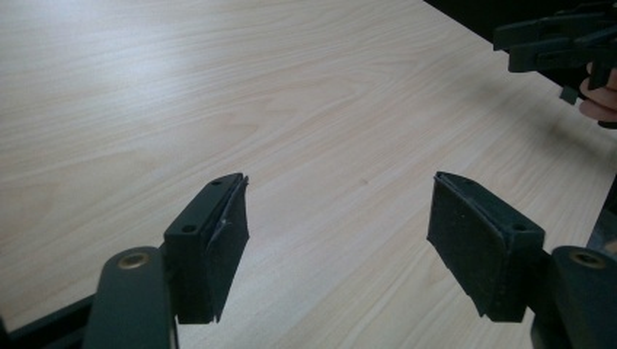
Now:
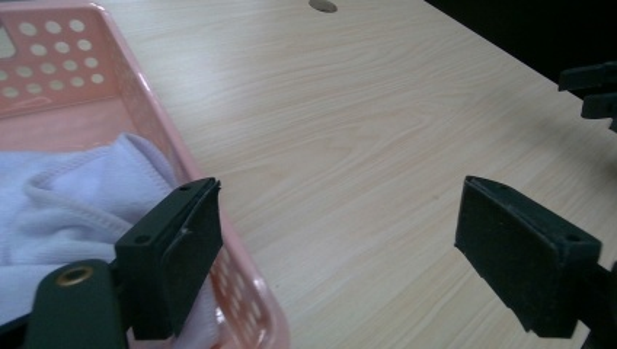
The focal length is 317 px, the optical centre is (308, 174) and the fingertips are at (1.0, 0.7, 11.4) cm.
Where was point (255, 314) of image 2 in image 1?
out of view
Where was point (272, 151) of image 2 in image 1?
[147, 132]
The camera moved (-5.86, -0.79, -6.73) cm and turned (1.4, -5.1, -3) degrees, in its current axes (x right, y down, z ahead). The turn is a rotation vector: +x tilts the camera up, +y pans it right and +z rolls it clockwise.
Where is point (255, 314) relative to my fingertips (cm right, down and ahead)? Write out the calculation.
Match in image 1: out of view, so can't triangulate
Estimated depth ≈ 14.8 cm
Right of the camera = (x − centre x) × depth / focal length = (255 − 308) × 14.8 / 317 = -2.5 cm
Down from the camera = (y − centre y) × depth / focal length = (314 − 174) × 14.8 / 317 = 6.5 cm
Offset = (right, down, depth) − fingertips = (-2.5, 6.5, 14.8) − (1.0, 0.7, 11.4) = (-3.5, 5.8, 3.4) cm
Between the fingers? no
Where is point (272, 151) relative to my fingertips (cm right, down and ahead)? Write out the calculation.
Match in image 1: (147, 132)
Lens distortion: small
Without the rotation = (147, 132) rotated by (-1.4, 5.1, 3) degrees = (184, 134)
Shift in x = 184 − 272 = -88 px
Pixels from centre = 184 − 308 = -124 px
Depth = (focal length × move right − pixels from centre × move ahead) / shift = (317 × (-5.86) − (-124) × (-6.73)) / (-88) = (-1857.62 − 834.52) / (-88) = -2692.14 / (-88) = 30.6 cm
Right of the camera = (x − centre x) × depth / focal length = (272 − 308) × 30.6 / 317 = -3.5 cm
Down from the camera = (y − centre y) × depth / focal length = (151 − 174) × 30.6 / 317 = -2.2 cm
Offset = (right, down, depth) − fingertips = (-3.5, -2.2, 30.6) − (1.0, 0.7, 11.4) = (-4.5, -2.9, 19.2) cm
Between the fingers? no
